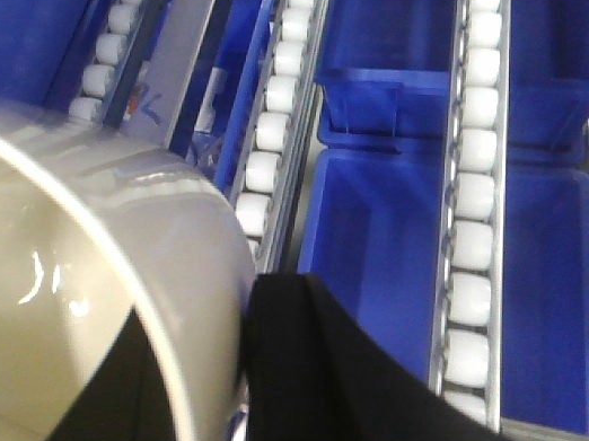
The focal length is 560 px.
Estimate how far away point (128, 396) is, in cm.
7.7
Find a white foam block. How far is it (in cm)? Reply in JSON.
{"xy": [472, 238], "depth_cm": 36.5}
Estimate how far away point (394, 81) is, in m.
0.707
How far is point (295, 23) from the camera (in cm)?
46.9
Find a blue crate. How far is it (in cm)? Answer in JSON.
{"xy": [381, 73], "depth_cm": 70.6}
